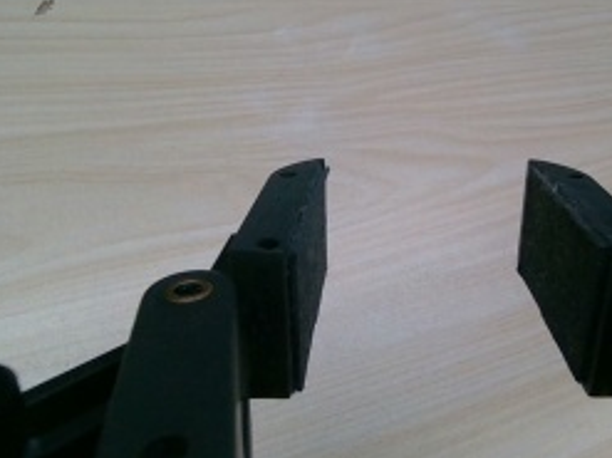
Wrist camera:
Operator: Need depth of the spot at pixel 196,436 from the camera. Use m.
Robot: approximately 0.055 metres
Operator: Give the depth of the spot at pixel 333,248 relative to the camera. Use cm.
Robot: approximately 21.4 centimetres
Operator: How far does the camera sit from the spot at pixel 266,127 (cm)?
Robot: approximately 25.0 centimetres
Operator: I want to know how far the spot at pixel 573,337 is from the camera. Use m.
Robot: approximately 0.083 metres
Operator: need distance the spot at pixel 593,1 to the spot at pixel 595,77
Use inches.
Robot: approximately 4.3 inches
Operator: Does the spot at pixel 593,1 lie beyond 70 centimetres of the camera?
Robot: no
